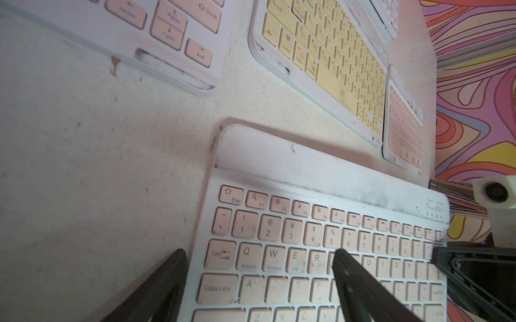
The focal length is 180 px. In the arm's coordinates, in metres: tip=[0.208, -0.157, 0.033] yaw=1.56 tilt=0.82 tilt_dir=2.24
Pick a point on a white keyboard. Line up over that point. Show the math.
White keyboard: pixel (169, 37)
Where the gripper would land: (246, 251)
Offset right in the picture ≈ -0.038 m
Offset up in the picture ≈ 0.108 m
Picture right, in the arm's axes = (cos(yaw), sin(yaw)) = (cos(1.56), sin(1.56)) = (0.011, 1.000)
Picture up, in the arm's axes = (-sin(yaw), cos(yaw)) = (-1.000, 0.011)
Move = offset right × picture right + offset up × picture up = -0.038 × (0.011, 1.000) + 0.108 × (-1.000, 0.011) = (-0.108, -0.037) m
Target = tip + move = (0.208, -0.157) + (-0.108, -0.037) = (0.100, -0.194) m
Length of the move = √((-0.108)² + (-0.037)²) = 0.114 m
Lined up before moving (within 0.02 m)? 0.114 ≥ 0.02, so no
